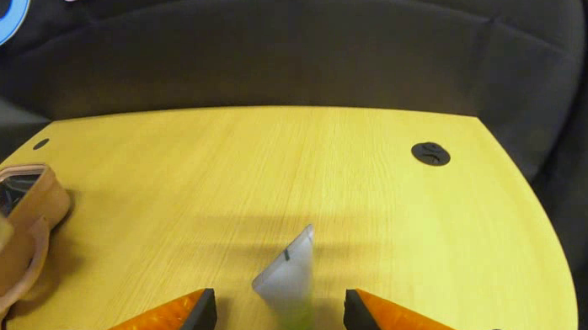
Depth estimate for pixel <381, 307>, please. (Unit: cm) Round it.
=> 11 cm
please estimate depth for the table at <258, 172>
(Unit: cm) Round it.
=> 33 cm
